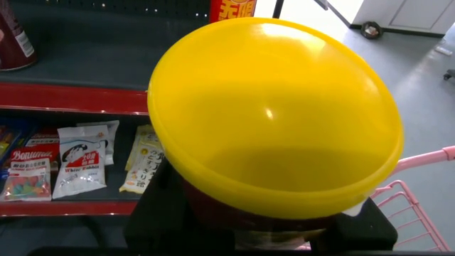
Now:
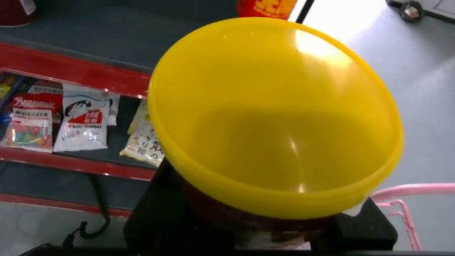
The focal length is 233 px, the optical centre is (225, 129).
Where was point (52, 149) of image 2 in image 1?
[51, 196]
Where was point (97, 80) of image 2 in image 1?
[94, 103]
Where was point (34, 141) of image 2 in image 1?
[33, 191]
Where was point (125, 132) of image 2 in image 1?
[123, 169]
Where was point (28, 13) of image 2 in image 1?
[27, 56]
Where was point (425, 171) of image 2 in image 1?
[427, 169]
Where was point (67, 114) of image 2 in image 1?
[64, 160]
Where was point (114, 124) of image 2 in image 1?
[111, 162]
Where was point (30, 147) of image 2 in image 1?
[28, 198]
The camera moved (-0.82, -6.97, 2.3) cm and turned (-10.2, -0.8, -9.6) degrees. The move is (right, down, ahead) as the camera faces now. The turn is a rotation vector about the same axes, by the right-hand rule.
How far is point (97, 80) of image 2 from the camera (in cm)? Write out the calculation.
In image 1: (94, 103)
Lens distortion: small
Without the rotation = (94, 103) rotated by (10.2, 0.8, 9.6) degrees = (102, 38)
Shift in y = 38 − 80 = -42 px
Pixels from centre = 38 − 129 = -91 px
Depth = (focal length × move down − pixels from centre × move ahead) ÷ shift = (233 × (-6.97) − (-91) × 2.3) ÷ (-42) = (-1624.01 − (-209.3)) ÷ (-42) = -1414.71 ÷ (-42) = 33.7 cm
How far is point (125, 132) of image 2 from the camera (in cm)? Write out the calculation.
In image 1: (123, 169)
Lens distortion: small
Without the rotation = (123, 169) rotated by (10.2, 0.8, 9.6) degrees = (126, 110)
Shift in y = 110 − 132 = -22 px
Pixels from centre = 110 − 129 = -19 px
Depth = (focal length × move down − pixels from centre × move ahead) ÷ shift = (233 × (-6.97) − (-19) × 2.3) ÷ (-22) = (-1624.01 − (-43.7)) ÷ (-22) = -1580.31 ÷ (-22) = 71.8 cm
